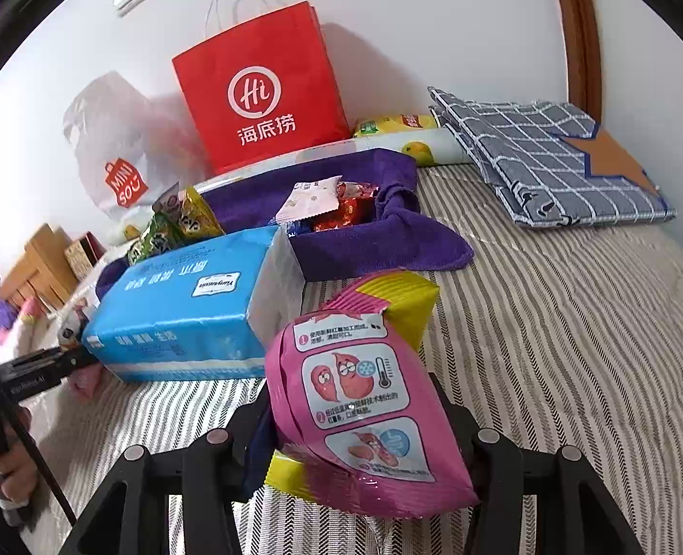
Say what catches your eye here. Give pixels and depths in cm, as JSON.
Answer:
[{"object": "basket", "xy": [357, 253], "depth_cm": 20.6}, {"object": "folded checked cloth", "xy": [550, 162], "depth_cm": 25.5}]

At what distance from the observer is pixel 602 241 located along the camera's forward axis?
0.19 meters

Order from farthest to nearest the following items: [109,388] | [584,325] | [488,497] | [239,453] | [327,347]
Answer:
1. [109,388]
2. [584,325]
3. [327,347]
4. [239,453]
5. [488,497]

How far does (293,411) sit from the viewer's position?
0.08m

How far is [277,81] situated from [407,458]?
0.45 metres

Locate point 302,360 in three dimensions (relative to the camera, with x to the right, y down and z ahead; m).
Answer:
(-0.012, 0.025, 0.087)

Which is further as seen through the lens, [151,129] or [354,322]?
[151,129]

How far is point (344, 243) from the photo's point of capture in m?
0.20

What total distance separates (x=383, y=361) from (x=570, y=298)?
6.24 inches

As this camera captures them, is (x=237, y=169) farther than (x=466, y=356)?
Yes

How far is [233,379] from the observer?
0.540 ft

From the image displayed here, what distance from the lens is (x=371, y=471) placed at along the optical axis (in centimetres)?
6.6

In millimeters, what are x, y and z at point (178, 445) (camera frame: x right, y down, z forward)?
(-98, 96, 134)

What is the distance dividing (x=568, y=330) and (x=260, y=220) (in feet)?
1.04

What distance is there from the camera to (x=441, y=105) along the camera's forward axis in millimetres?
333

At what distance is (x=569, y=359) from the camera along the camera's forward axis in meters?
0.12

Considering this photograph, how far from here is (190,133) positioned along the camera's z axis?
45.9 centimetres

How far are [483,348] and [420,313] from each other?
68 mm
